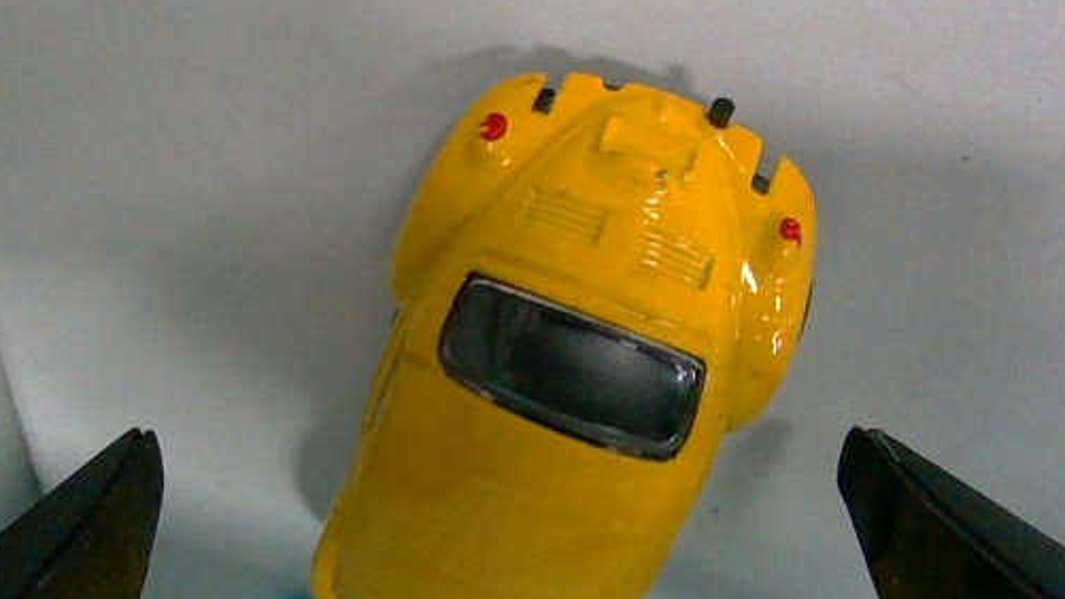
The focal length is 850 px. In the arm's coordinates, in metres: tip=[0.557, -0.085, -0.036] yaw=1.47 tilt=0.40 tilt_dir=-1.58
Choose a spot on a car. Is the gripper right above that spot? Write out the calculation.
Car: at (572, 415)
Going straight down, the gripper lands at: (485, 434)
Offset right in the image ~ 0.011 m
Offset up in the image ~ 0.014 m
Image right, in the arm's axes = (cos(yaw), sin(yaw)) = (cos(1.47), sin(1.47)) = (0.101, 0.995)
Image up, in the arm's axes = (-sin(yaw), cos(yaw)) = (-0.995, 0.101)
Move = offset right * image right + offset up * image up = 0.011 * (0.101, 0.995) + 0.014 * (-0.995, 0.101) = (-0.013, 0.012) m
Goal = tip + move = (0.557, -0.085) + (-0.013, 0.012) = (0.544, -0.073) m
Length of the move = sqrt((-0.013)**2 + 0.012**2) = 0.018 m
Lined up (within 0.02 m)? 0.018 < 0.02, so yes
